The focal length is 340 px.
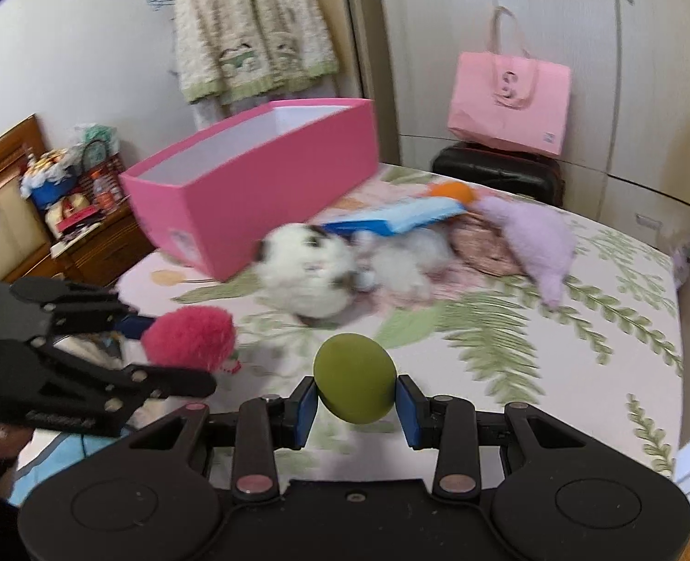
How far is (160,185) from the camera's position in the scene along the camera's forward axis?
277mm

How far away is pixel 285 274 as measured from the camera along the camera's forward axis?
232mm

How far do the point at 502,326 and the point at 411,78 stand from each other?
99.0 centimetres

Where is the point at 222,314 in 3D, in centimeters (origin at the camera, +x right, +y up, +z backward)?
(-7.7, -2.0, -20.7)

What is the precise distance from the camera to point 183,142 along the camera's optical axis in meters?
0.423

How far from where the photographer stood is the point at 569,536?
0.033 metres

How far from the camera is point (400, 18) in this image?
82.7cm

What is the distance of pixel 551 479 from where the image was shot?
0.156 ft

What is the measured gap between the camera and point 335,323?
0.266 meters

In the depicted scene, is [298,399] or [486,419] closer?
[486,419]

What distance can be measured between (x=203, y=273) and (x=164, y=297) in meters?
0.050

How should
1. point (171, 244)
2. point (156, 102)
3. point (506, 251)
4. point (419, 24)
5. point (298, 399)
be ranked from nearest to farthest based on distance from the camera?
point (298, 399)
point (506, 251)
point (171, 244)
point (419, 24)
point (156, 102)

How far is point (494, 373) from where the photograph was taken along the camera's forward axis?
20.9 centimetres

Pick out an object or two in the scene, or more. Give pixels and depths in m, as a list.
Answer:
- open pink cardboard box (257, 182): 0.318 m

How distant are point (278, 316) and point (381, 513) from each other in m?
0.241

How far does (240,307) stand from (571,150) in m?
0.981

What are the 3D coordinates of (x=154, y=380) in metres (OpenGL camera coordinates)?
(-0.102, -0.051, -0.157)

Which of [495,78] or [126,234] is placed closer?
[495,78]
